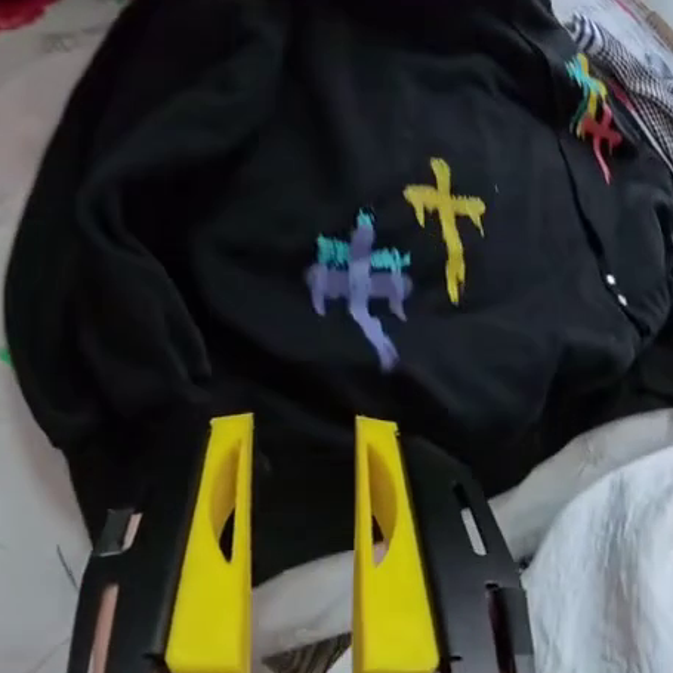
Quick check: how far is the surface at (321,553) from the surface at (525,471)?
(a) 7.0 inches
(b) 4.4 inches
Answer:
a
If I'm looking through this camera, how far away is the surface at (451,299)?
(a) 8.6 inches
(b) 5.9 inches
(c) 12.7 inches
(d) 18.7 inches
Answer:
c
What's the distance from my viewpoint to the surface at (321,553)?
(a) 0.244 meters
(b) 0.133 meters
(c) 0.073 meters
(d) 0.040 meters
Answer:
a
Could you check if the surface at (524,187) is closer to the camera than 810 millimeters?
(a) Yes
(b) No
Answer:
a
